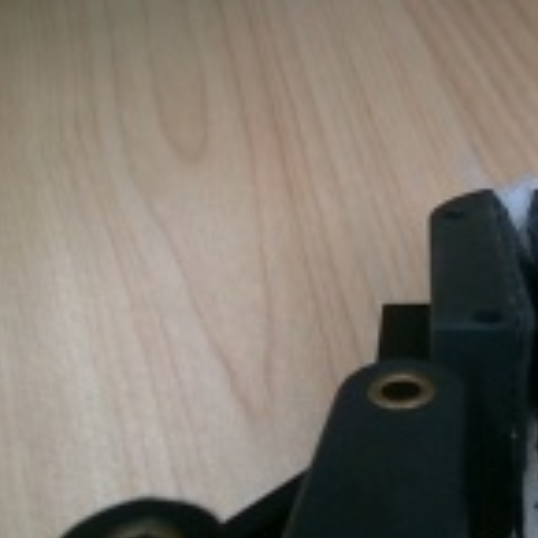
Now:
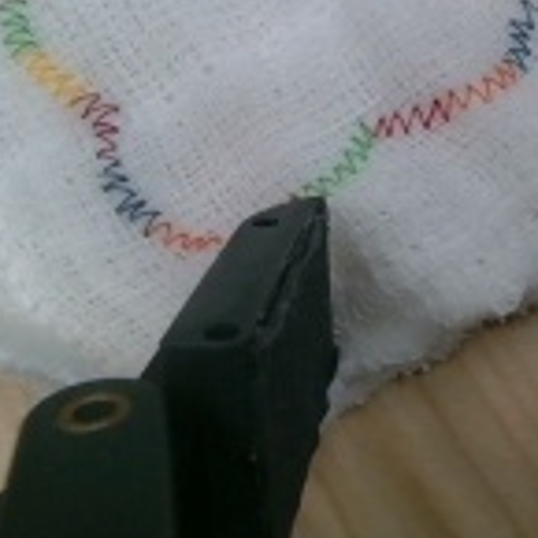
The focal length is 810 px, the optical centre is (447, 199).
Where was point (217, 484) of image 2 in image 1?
on the gripper
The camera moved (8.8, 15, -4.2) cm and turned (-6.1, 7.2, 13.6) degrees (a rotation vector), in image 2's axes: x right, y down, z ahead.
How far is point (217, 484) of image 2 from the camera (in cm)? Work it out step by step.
Same point in image 1: it moves with the camera, so can't triangulate
Depth by eye ≈ 6.5 cm
